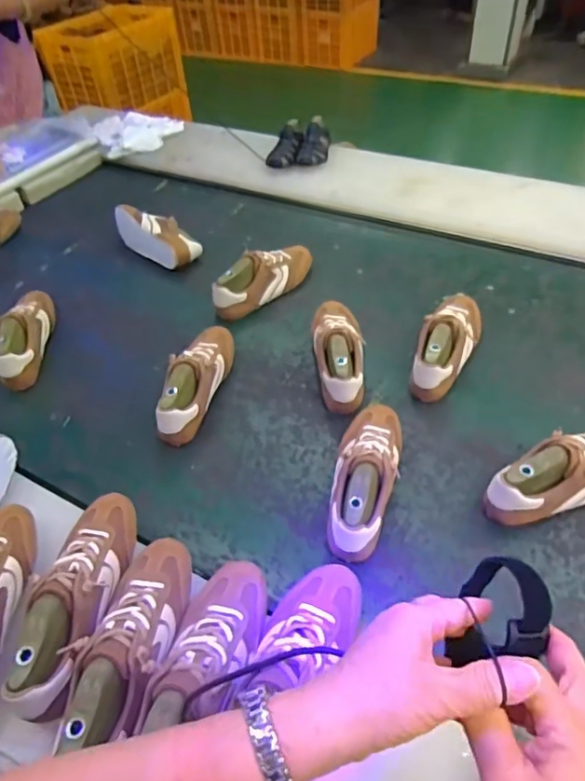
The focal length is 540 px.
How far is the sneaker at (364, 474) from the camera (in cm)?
70.7
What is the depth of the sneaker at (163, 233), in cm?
115.4
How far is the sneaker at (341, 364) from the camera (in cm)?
87.5
